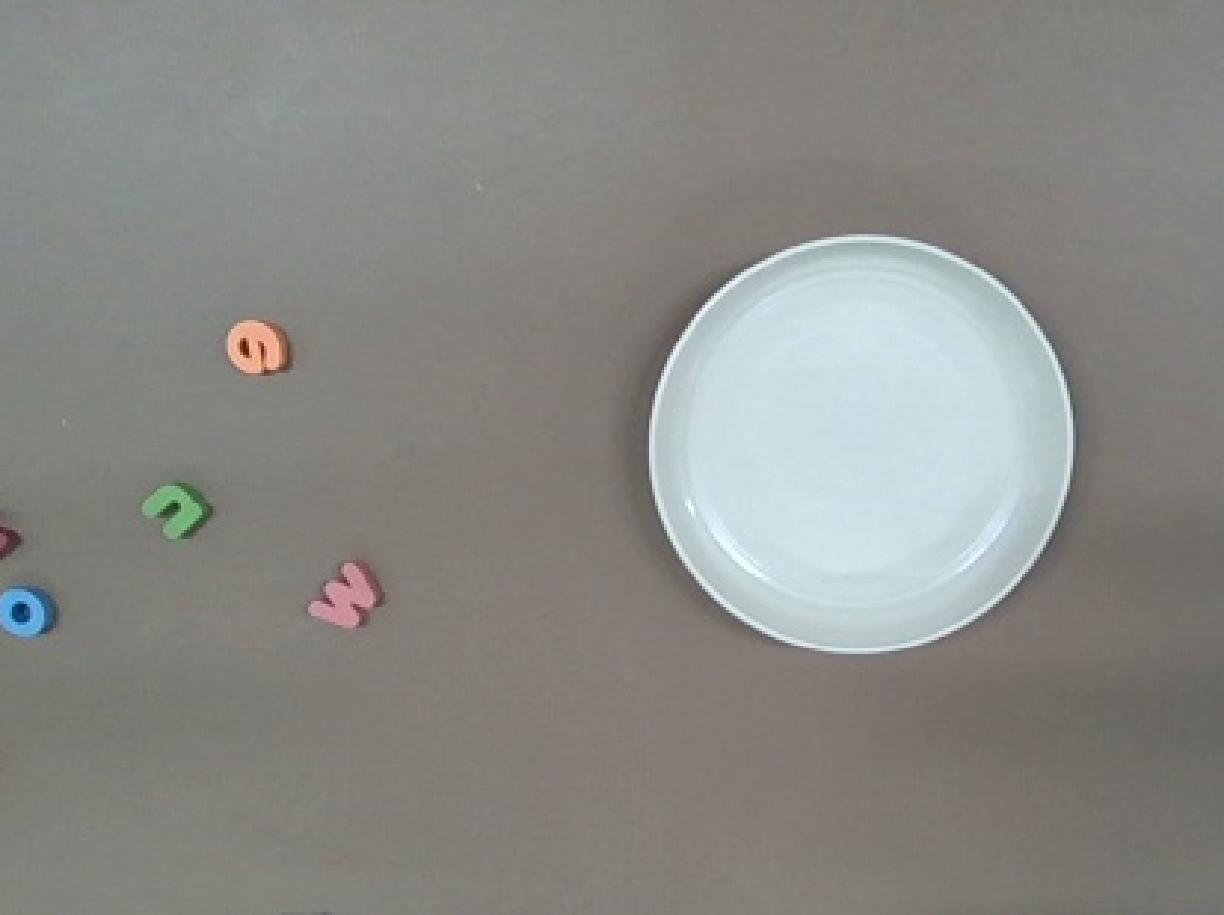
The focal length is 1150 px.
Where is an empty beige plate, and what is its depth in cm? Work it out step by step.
Position in the image: (860, 442)
Endpoints: (647, 445), (1077, 445)
Span in pixels = 1077 - 647 = 430 px
Actual span: about 20.1 cm
Distance from the camera = focal length * actual span / span in pixels = 1150 * 20.1 / 430 = 53.8 cm
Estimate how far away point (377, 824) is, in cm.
61.1
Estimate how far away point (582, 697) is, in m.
0.59
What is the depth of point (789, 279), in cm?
53.2
